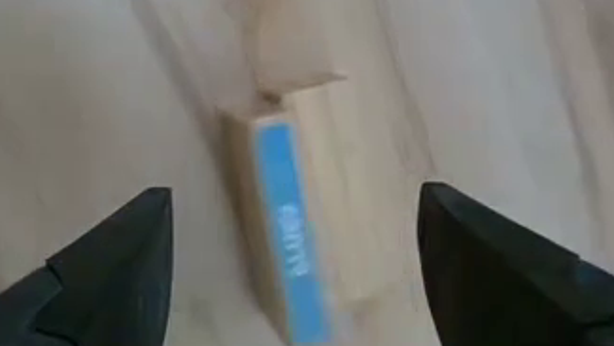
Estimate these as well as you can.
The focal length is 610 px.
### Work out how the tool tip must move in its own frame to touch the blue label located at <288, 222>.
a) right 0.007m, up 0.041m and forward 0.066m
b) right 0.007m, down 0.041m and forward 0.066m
b)

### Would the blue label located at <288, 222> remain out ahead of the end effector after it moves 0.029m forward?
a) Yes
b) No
a)

